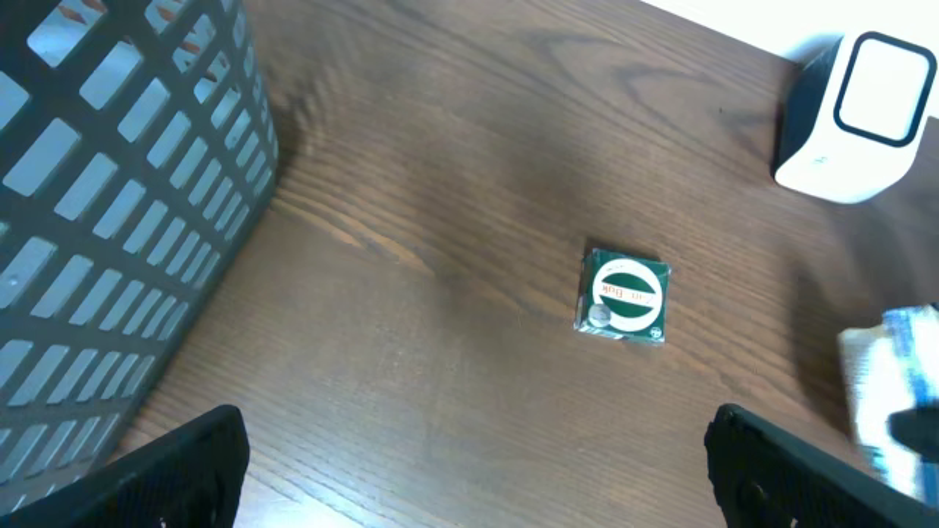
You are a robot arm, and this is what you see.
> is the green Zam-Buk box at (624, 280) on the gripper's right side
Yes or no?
Yes.
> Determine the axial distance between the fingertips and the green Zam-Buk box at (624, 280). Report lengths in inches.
10.0
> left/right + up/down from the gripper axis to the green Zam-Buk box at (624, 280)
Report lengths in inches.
4.6 right, then 3.9 down
